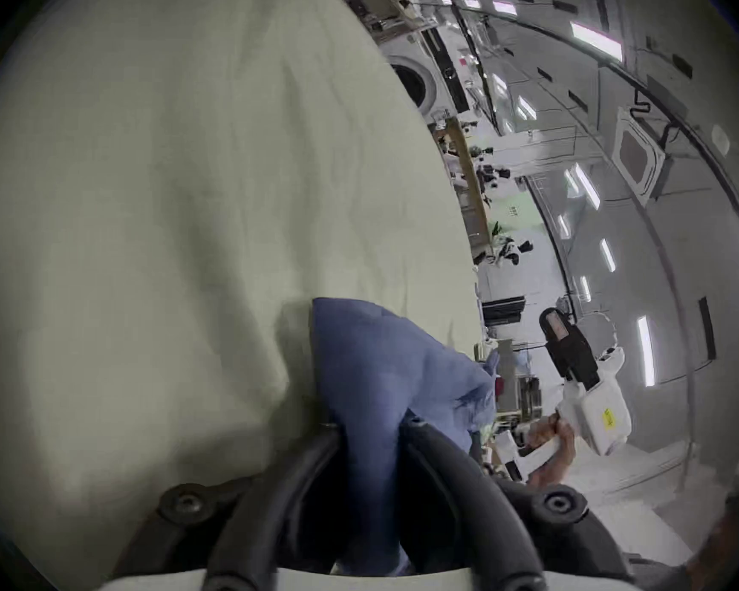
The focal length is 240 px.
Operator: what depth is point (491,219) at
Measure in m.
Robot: Close to 4.708 metres.
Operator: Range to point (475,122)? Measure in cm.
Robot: I'd say 505.6 centimetres.
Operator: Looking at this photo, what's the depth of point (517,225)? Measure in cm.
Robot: I'd say 438.6 centimetres.
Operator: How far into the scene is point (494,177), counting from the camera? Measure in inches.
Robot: That's 147.7 inches.
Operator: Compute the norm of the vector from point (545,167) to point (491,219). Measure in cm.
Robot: 317.7 centimetres
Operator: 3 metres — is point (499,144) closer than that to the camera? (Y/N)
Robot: N
